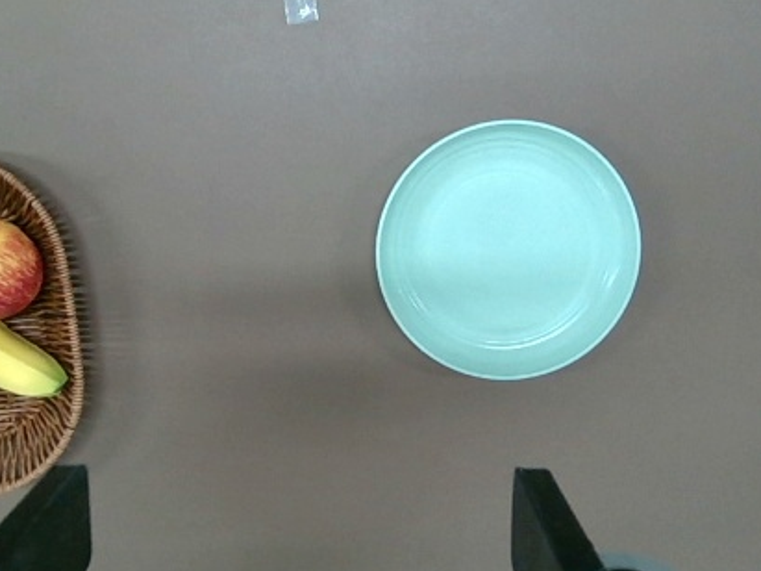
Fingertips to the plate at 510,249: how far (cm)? around 42 cm
